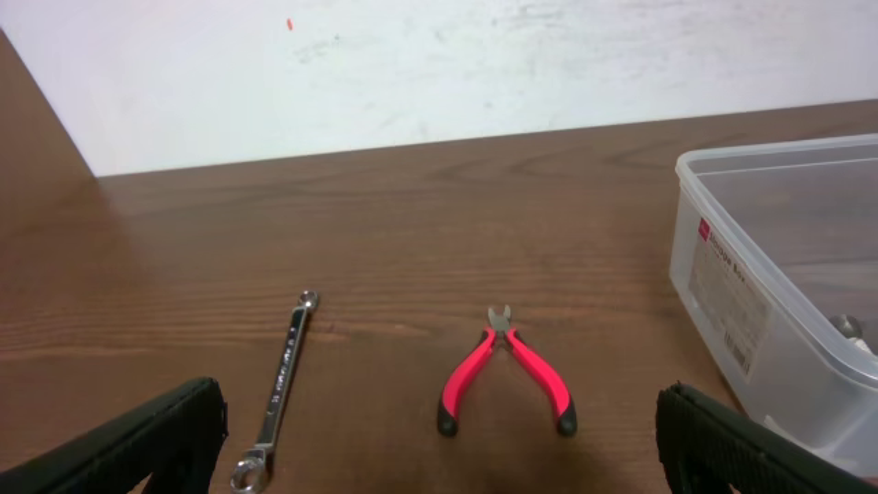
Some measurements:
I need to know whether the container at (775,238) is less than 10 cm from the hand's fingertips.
no
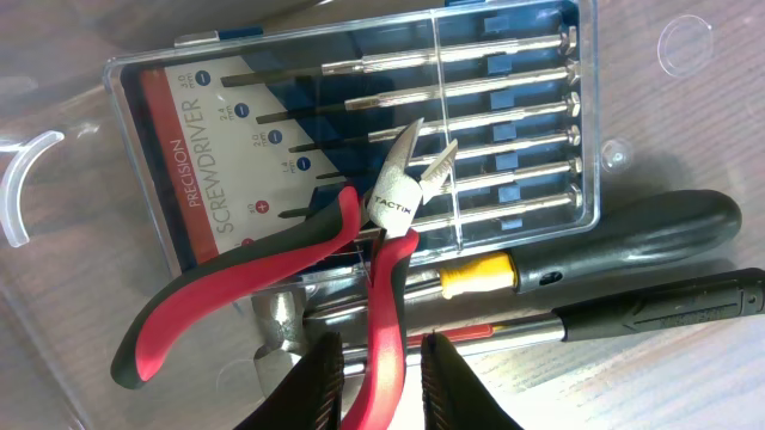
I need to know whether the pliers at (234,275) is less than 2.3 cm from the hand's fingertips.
no
